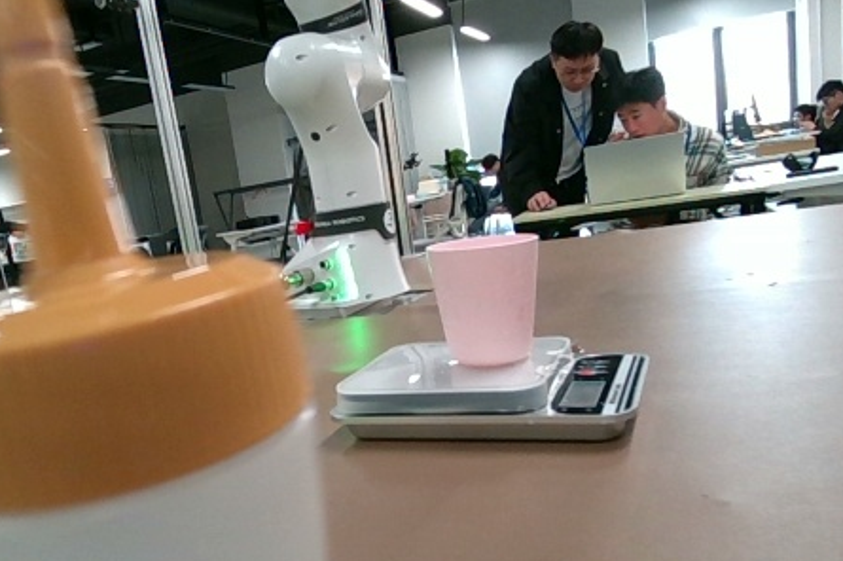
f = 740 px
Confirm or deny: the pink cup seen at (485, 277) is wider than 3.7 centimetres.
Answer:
Yep
